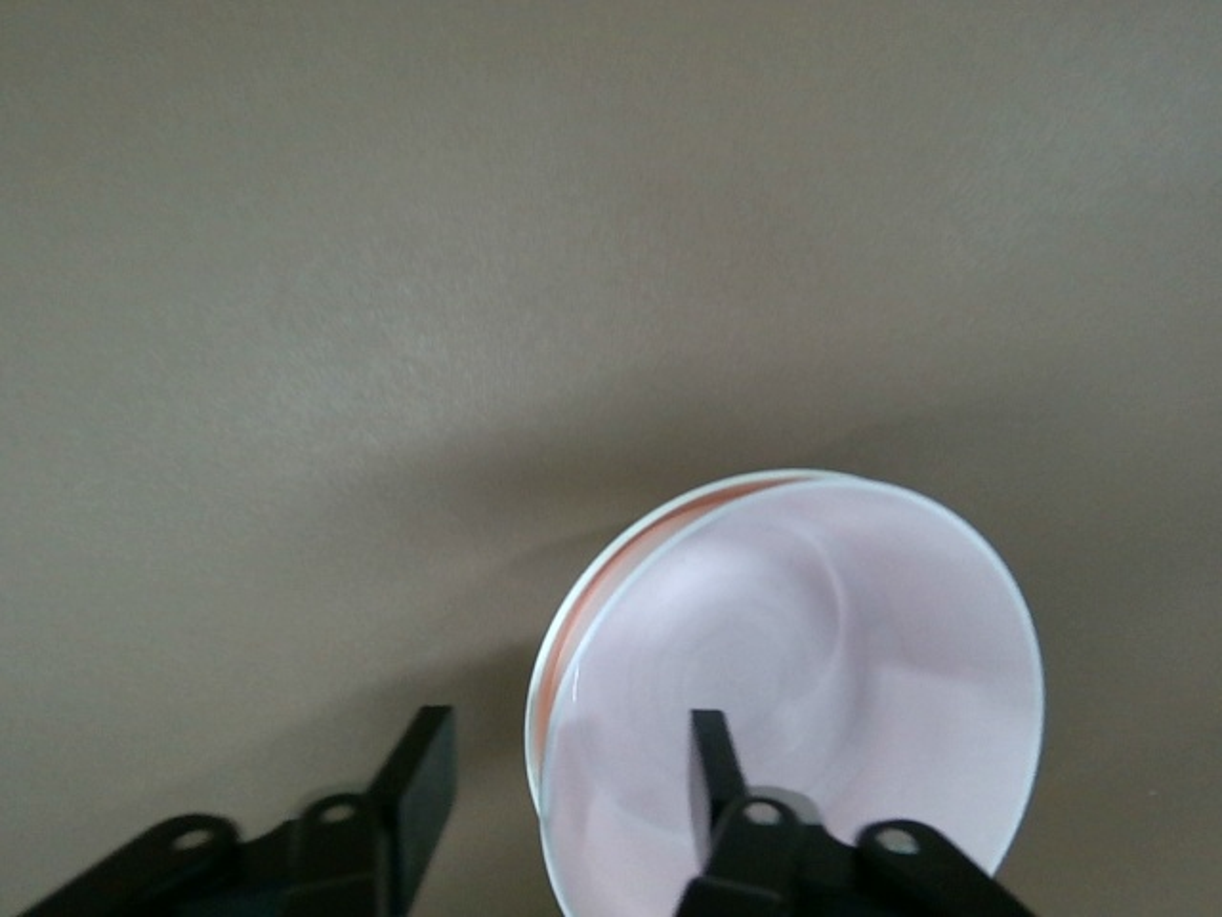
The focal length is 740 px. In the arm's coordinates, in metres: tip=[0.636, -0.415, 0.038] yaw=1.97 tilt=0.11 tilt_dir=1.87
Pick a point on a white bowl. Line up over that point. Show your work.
White bowl: at (539, 692)
Spot straight below the gripper: (567, 717)
Offset right in the image ≈ -0.006 m
Offset up in the image ≈ 0.003 m
Image right, in the arm's axes = (cos(yaw), sin(yaw)) = (cos(1.97), sin(1.97)) = (-0.389, 0.921)
Image up, in the arm's axes = (-sin(yaw), cos(yaw)) = (-0.921, -0.389)
Move = offset right · image right + offset up · image up = -0.006 · (-0.389, 0.921) + 0.003 · (-0.921, -0.389) = (0.000, -0.007) m
New position = tip + move = (0.636, -0.415) + (0.000, -0.007) = (0.636, -0.422) m
Distance to move = √(0.000² + (-0.007)²) = 0.007 m
Lined up already (within 0.02 m)? 0.007 < 0.02, so yes
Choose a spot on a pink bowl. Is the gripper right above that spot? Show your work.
Pink bowl: at (841, 648)
Spot straight below the gripper: (567, 717)
Offset right in the image ≈ 0.080 m
Offset up in the image ≈ 0.003 m
Image right, in the arm's axes = (cos(yaw), sin(yaw)) = (cos(1.97), sin(1.97)) = (-0.389, 0.921)
Image up, in the arm's axes = (-sin(yaw), cos(yaw)) = (-0.921, -0.389)
Move = offset right · image right + offset up · image up = 0.080 · (-0.389, 0.921) + 0.003 · (-0.921, -0.389) = (-0.034, 0.073) m
New position = tip + move = (0.636, -0.415) + (-0.034, 0.073) = (0.602, -0.342) m
Distance to move = √((-0.034)² + 0.073²) = 0.081 m
Lined up (within 0.02 m)? 0.081 ≥ 0.02, so no
